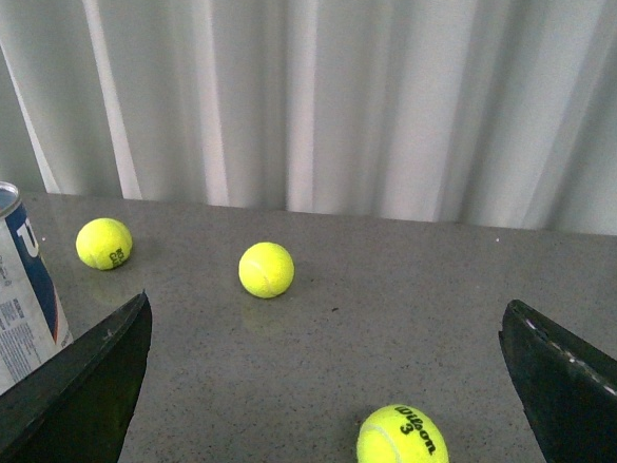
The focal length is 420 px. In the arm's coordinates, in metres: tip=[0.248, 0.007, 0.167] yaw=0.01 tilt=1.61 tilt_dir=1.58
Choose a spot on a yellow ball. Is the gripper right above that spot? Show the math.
Yellow ball: at (398, 433)
Going straight down, the gripper lands: below the picture
Gap right in the picture: about 0.070 m
Gap up in the picture: about 0.121 m
Picture right, in the arm's axes = (cos(yaw), sin(yaw)) = (cos(0.01), sin(0.01)) = (1.000, 0.010)
Picture up, in the arm's axes = (-sin(yaw), cos(yaw)) = (-0.010, 1.000)
Move = gap right * picture right + gap up * picture up = 0.070 * (1.000, 0.010) + 0.121 * (-0.010, 1.000) = (0.069, 0.122) m
Target = tip + move = (0.248, 0.007) + (0.069, 0.122) = (0.317, 0.129) m
Length of the move = sqrt(0.069^2 + 0.122^2) = 0.140 m
Lined up (within 0.02 m)? 0.140 >= 0.02, so no
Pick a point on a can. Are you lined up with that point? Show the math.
Can: at (6, 321)
Going straight down, the gripper lands: below the picture
Gap right in the picture: about -0.219 m
Gap up in the picture: about 0.157 m
Picture right, in the arm's axes = (cos(yaw), sin(yaw)) = (cos(0.01), sin(0.01)) = (1.000, 0.010)
Picture up, in the arm's axes = (-sin(yaw), cos(yaw)) = (-0.010, 1.000)
Move = gap right * picture right + gap up * picture up = -0.219 * (1.000, 0.010) + 0.157 * (-0.010, 1.000) = (-0.221, 0.155) m
Target = tip + move = (0.248, 0.007) + (-0.221, 0.155) = (0.027, 0.162) m
Length of the move = sqrt((-0.221)^2 + 0.155^2) = 0.270 m
Lined up (within 0.02 m)? 0.270 >= 0.02, so no
